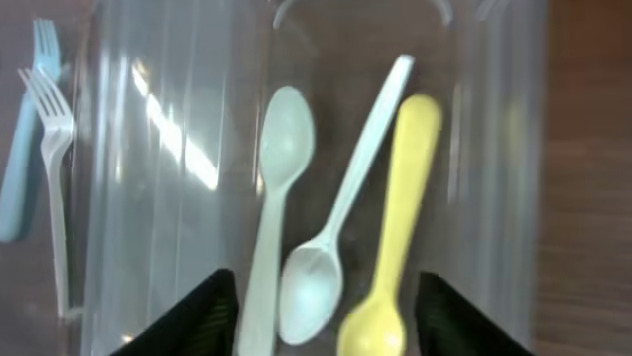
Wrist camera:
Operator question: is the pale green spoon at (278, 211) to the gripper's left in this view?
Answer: Yes
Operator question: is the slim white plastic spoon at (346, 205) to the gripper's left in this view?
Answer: No
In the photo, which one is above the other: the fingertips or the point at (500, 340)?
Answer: In the photo, the fingertips are above the point at (500, 340).
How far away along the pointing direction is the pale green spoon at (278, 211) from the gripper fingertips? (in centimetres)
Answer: The pale green spoon at (278, 211): 10.7 centimetres.
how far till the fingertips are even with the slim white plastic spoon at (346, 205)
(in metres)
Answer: The slim white plastic spoon at (346, 205) is 0.096 metres ahead.
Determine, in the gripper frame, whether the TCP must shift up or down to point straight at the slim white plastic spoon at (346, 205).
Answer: For pointing at the slim white plastic spoon at (346, 205), the required vertical shift in the gripper's own frame is down.
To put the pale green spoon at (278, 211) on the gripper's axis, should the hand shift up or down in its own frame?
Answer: To aim directly at the pale green spoon at (278, 211), the end effector must shift, in its own frame, down.
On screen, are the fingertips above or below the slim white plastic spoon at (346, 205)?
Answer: The fingertips appear below the slim white plastic spoon at (346, 205) in the picture.
